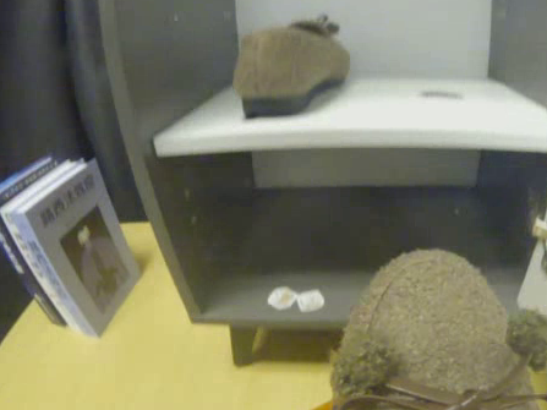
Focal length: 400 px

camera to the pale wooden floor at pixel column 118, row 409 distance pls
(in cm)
42.0
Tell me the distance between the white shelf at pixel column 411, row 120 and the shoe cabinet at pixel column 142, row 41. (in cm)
23.1
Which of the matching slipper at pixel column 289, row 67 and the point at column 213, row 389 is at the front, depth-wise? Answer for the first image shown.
matching slipper at pixel column 289, row 67
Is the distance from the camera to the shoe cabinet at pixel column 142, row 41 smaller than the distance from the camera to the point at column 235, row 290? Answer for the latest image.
Yes
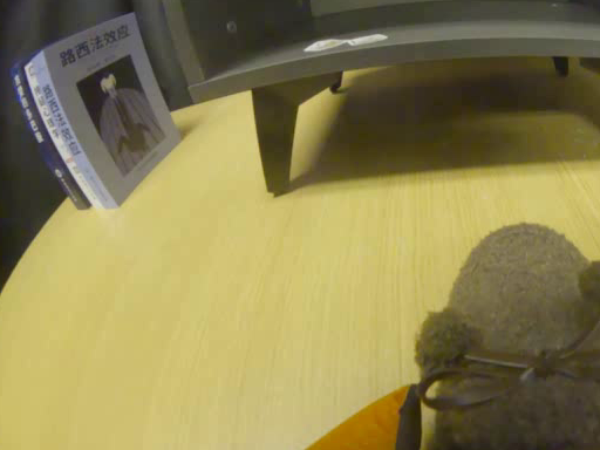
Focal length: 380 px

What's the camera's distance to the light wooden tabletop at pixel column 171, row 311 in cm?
28.4
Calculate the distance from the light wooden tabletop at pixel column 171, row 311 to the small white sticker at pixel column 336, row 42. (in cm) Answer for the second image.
25.1
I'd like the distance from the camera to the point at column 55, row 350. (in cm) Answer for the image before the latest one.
51.6
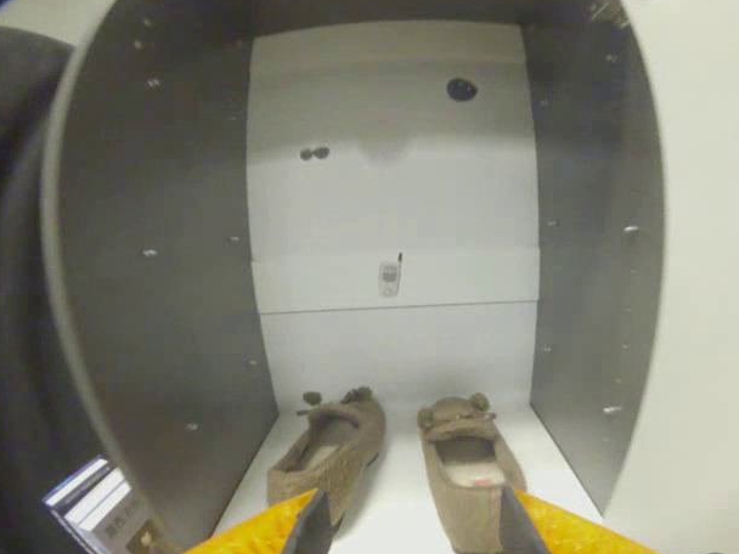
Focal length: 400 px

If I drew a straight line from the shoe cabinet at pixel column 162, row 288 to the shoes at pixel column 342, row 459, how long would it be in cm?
21.7
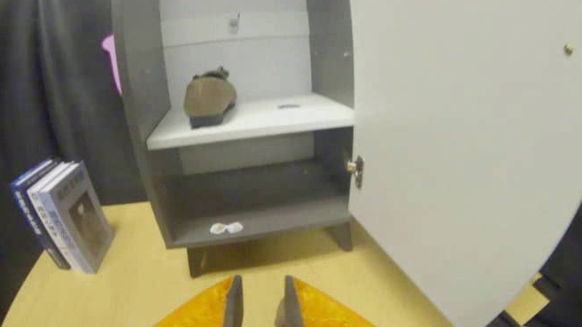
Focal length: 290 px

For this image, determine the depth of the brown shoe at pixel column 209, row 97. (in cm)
41.3
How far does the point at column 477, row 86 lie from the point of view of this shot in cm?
23.5
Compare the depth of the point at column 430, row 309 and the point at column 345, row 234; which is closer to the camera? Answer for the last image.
point at column 430, row 309
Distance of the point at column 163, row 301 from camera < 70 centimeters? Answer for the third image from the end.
Yes
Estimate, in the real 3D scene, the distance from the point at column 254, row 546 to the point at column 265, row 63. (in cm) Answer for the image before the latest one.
56.1
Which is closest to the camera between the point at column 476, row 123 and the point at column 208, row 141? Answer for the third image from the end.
point at column 476, row 123
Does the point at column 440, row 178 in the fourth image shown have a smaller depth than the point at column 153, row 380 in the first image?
Yes
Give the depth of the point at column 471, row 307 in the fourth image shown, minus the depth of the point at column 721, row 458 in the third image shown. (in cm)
15.3
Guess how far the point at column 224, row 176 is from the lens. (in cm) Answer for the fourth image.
67.7
